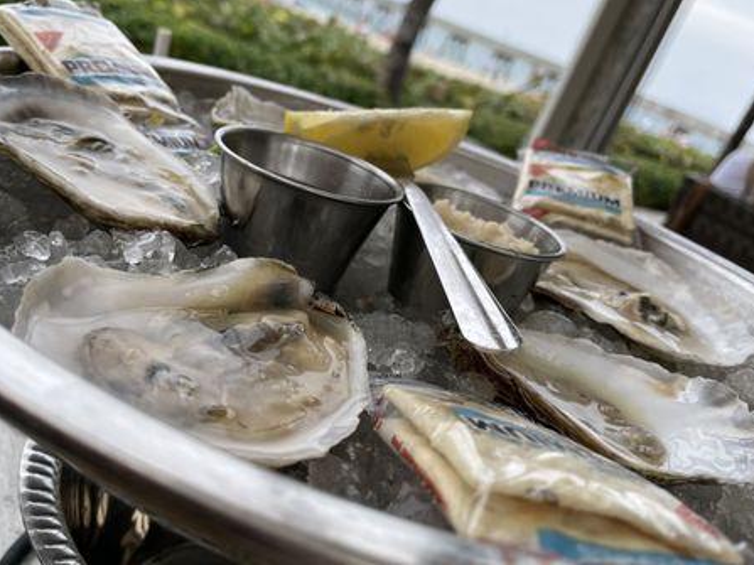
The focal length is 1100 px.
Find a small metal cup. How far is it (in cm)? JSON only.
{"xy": [299, 201], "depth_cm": 29.4}
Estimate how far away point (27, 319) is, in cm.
23.8
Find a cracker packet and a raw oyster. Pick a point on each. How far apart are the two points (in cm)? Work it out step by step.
Cracker packet: at (95, 61), depth ~ 36.7 cm
Raw oyster: at (210, 349), depth ~ 25.5 cm
Difference across the image ~ 9.8 cm
Depth difference = 36.7 - 25.5 = 11.2 cm
Total distance = sqrt(difference across the image**2 + depth difference**2) = sqrt(9.8**2 + 11.2**2) = 14.9 cm
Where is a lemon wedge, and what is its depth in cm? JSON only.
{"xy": [385, 134], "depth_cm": 38.2}
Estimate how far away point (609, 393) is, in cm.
29.6
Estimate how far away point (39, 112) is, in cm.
32.2
